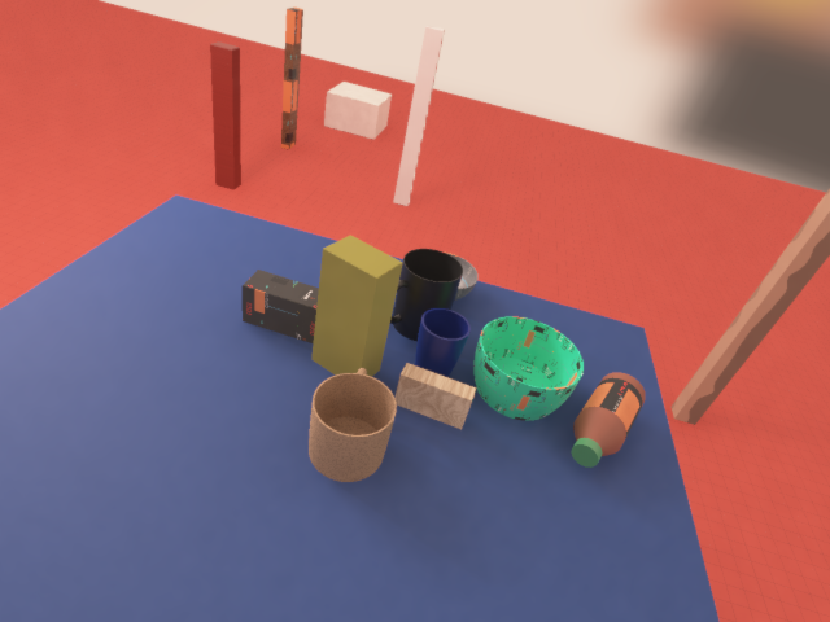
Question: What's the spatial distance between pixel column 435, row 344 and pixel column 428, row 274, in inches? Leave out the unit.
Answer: 6.0

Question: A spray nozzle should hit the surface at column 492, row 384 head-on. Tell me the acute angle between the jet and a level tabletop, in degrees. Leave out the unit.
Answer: 6

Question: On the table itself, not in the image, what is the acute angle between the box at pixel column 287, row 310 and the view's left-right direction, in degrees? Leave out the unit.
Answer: 14

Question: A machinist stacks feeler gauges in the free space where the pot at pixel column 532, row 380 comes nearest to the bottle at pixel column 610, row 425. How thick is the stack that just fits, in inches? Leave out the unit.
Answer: 0.8

